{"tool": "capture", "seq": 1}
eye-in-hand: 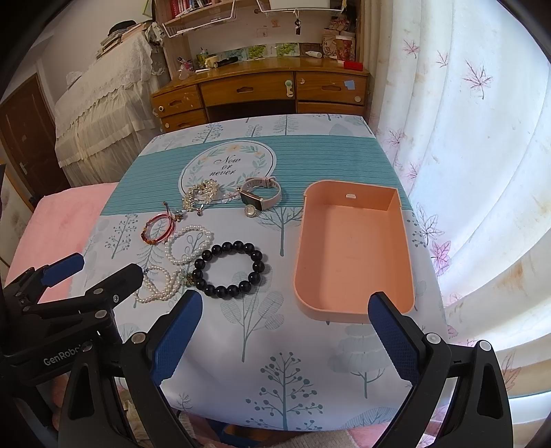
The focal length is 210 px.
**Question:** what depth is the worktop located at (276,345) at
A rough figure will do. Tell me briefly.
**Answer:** Approximately 21 cm.

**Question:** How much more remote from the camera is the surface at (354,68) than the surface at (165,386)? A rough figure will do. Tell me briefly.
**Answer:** Just about 52 cm.

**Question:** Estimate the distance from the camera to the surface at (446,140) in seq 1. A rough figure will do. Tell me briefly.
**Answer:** 28 cm.

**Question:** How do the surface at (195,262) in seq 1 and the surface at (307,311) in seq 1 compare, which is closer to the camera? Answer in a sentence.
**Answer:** That's the surface at (307,311) in seq 1.

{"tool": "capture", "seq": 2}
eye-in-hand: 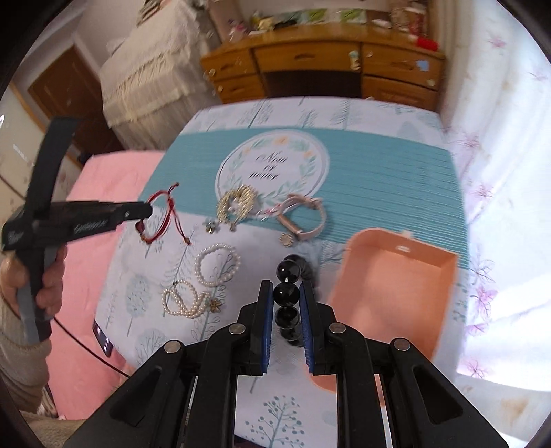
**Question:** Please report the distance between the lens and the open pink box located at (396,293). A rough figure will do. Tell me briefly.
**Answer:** Approximately 22 cm.

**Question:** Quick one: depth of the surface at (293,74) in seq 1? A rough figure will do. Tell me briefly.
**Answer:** Roughly 76 cm from the viewpoint.

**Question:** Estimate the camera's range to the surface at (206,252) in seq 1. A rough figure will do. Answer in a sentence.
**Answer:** That's 27 cm.

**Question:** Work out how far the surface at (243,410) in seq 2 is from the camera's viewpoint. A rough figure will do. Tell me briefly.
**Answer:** Close to 20 cm.

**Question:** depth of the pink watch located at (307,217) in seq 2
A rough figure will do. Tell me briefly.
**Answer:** Looks like 30 cm.

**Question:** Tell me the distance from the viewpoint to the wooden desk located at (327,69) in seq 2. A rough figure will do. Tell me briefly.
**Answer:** About 70 cm.

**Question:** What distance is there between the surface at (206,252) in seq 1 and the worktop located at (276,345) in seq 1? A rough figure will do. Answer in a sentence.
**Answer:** My estimate is 15 cm.

